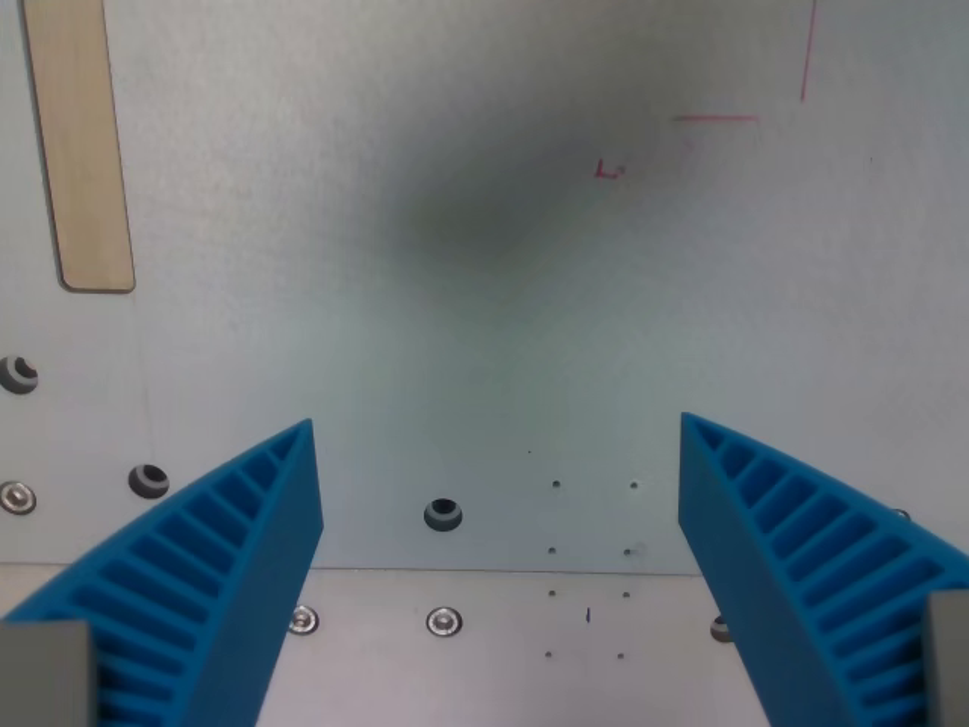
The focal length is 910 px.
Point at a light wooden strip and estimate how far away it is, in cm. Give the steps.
Pixel: (82, 144)
Edges: (41, 150), (116, 142)
Apparent span = √((116 - 41)² + (150 - 142)²) = 75 px
Actual span ≈ 3.0 cm
Depth = focal length · actual span / apparent span = 910 · 3.0 / 75 = 36.4 cm
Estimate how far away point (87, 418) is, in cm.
40.7
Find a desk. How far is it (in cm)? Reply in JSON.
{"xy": [453, 333], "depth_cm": 39.4}
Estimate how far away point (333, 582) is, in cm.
43.4
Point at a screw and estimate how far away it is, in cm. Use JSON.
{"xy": [442, 623], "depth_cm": 43.8}
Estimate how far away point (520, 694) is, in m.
0.45
